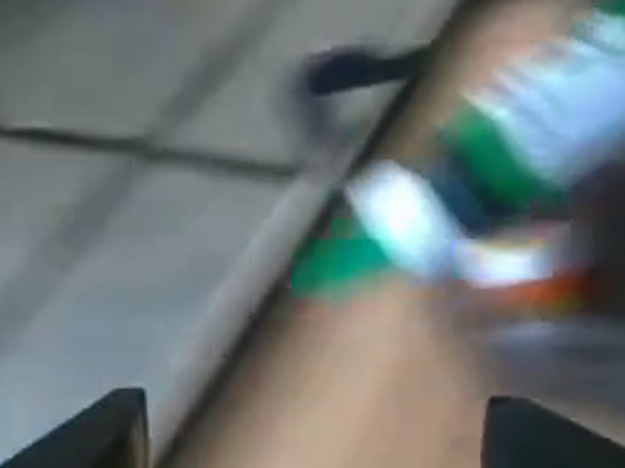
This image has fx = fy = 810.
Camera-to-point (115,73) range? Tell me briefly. It's 264.2 cm away.
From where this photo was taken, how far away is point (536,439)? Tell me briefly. It's about 9.2 cm away.
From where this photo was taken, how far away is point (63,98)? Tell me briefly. The camera is 263.0 cm from point (63,98).
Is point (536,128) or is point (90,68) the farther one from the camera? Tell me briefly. Looks like point (90,68).
